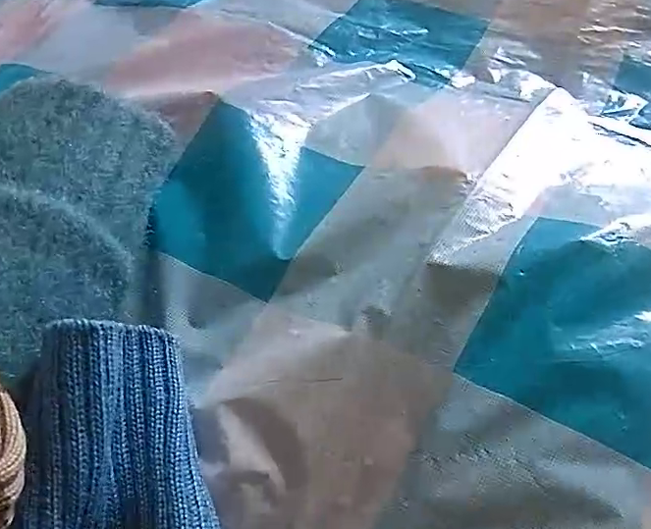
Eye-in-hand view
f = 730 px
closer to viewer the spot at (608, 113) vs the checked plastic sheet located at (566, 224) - the checked plastic sheet located at (566, 224)
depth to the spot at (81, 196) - 18.1 cm
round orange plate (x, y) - can't see any round orange plate
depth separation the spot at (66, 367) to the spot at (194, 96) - 10.2 cm
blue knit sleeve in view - yep
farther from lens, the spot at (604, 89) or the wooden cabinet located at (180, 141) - not in this picture
